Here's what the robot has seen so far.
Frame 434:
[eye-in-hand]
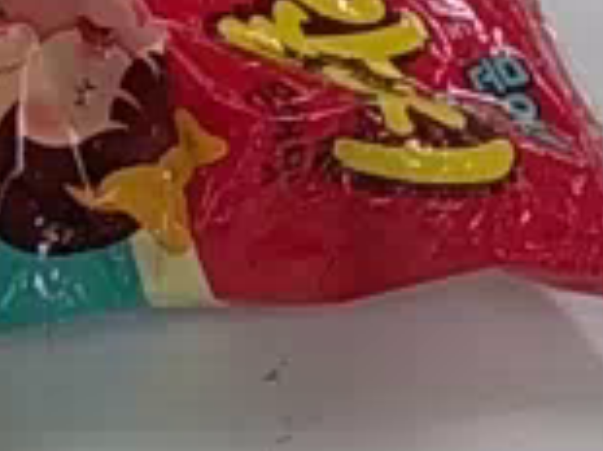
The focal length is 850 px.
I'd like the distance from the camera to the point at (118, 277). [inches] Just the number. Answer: 6.7
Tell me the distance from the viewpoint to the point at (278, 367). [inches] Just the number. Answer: 8.0
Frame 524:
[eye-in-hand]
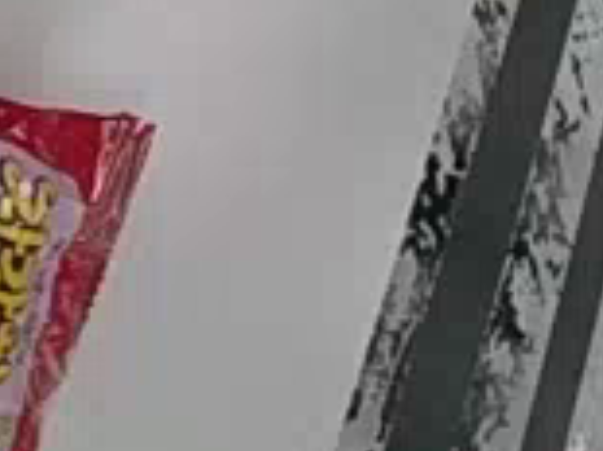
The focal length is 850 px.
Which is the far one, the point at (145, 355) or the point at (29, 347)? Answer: point at (145, 355)
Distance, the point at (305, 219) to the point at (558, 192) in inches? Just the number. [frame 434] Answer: 2.3
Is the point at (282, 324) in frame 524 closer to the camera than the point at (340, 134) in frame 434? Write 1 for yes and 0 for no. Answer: 0
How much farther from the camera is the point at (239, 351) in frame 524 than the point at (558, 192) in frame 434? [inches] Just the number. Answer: 9.2
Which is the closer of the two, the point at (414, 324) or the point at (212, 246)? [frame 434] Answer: point at (212, 246)
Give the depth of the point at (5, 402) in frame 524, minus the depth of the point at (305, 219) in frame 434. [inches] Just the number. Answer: 3.4
